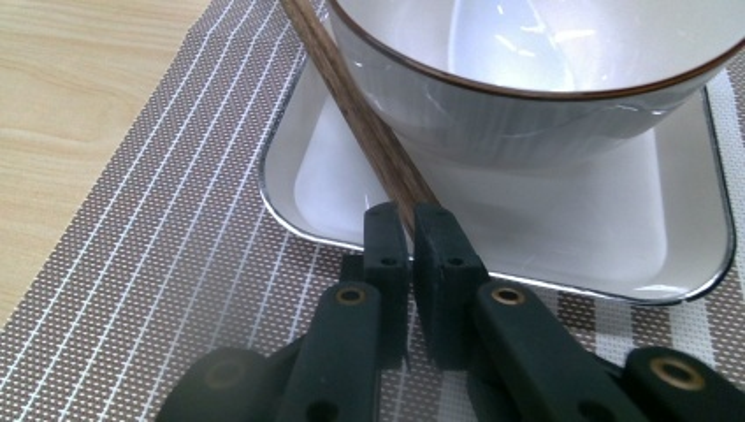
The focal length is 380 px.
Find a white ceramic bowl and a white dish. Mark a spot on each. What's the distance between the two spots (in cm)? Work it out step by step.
White ceramic bowl: pixel (485, 108), depth ≈ 8.5 cm
White dish: pixel (608, 227), depth ≈ 13.4 cm
Offset across the image ≈ 6.5 cm
Depth offset = 13.4 − 8.5 = 4.9 cm
Total distance = √(offset across the image² + depth offset²) = √(6.5² + 4.9²) = 8.1 cm
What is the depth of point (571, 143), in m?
0.093
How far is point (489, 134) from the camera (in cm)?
9.3
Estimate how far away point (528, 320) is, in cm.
6.3
